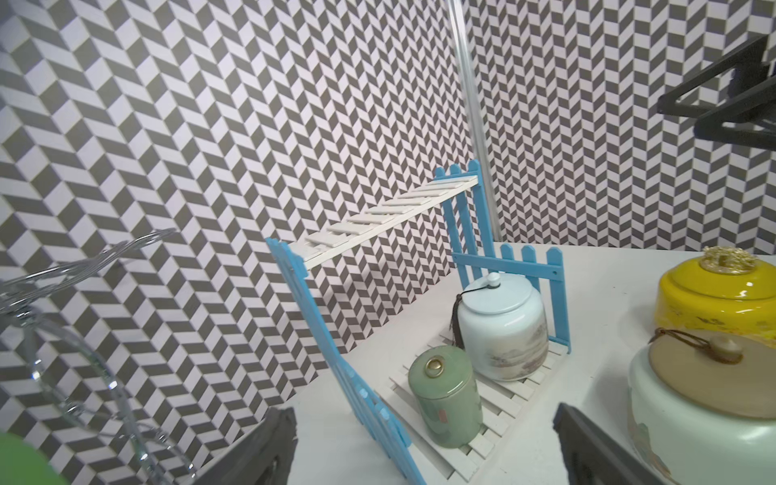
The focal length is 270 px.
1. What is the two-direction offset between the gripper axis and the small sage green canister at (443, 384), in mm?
36 millimetres to the right, 179 millimetres down
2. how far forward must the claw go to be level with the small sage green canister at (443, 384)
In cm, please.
16.2 centimetres
